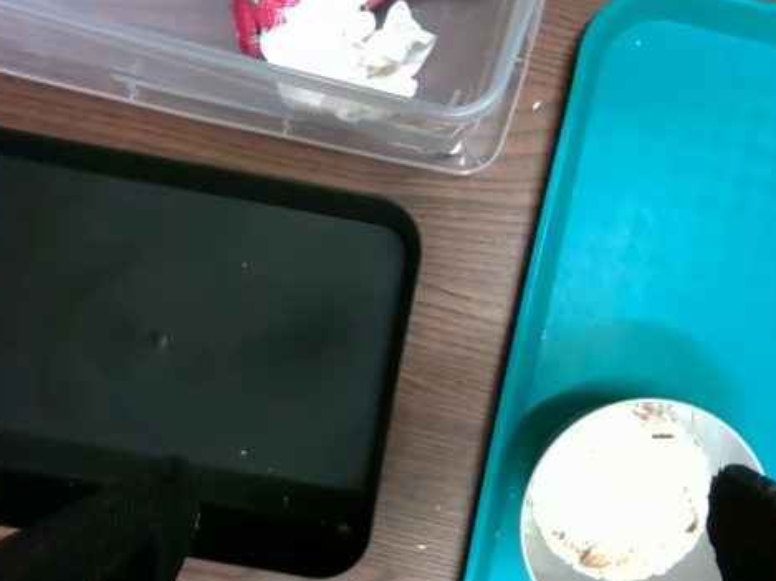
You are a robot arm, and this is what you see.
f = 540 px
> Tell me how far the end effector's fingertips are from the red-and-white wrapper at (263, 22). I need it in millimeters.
257
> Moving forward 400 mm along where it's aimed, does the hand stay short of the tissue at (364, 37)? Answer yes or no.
no
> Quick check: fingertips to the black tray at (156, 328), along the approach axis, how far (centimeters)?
18.6
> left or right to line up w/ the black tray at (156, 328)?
left
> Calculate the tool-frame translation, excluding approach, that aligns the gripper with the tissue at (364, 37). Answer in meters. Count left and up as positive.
[+0.044, +0.071]
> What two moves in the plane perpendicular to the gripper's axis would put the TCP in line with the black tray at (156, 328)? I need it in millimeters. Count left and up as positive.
[+165, -74]
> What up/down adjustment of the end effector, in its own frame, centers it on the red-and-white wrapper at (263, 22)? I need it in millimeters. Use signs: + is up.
+78
